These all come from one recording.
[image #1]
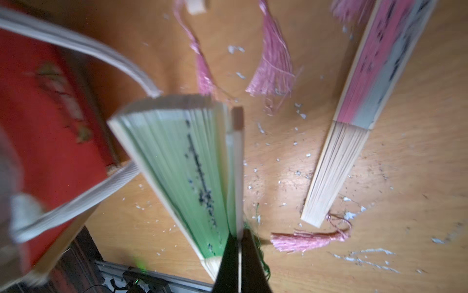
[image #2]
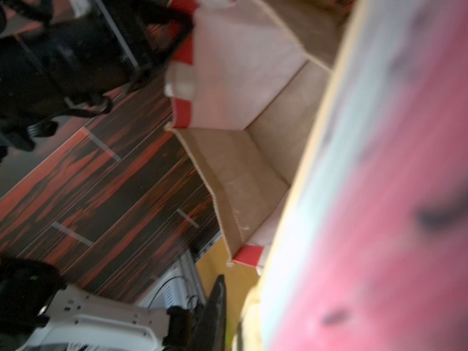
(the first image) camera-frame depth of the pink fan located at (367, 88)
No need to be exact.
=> 122mm
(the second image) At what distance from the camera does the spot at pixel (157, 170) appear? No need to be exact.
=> 604mm
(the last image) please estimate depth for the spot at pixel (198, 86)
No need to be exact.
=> 250mm
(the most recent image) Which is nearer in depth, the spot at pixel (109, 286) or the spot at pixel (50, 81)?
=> The spot at pixel (50, 81)
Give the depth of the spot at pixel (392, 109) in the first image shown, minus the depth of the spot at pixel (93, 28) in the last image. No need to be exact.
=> -60mm
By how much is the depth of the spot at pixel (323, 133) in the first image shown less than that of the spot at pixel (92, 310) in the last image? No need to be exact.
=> 182mm
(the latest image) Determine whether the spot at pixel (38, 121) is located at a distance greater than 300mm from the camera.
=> No
